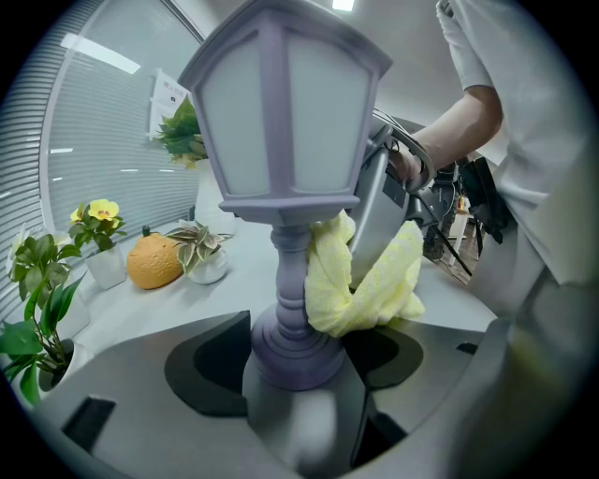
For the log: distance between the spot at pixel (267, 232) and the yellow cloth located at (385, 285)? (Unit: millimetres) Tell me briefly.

It's about 352 millimetres.

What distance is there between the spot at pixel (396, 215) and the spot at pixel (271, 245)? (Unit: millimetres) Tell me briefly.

I get 251 millimetres.

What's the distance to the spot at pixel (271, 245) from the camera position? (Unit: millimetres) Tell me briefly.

That's 296 millimetres.

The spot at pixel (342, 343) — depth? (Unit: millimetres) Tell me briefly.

I'd say 83 millimetres.

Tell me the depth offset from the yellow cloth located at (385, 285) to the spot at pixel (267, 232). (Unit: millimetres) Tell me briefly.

325 millimetres farther.

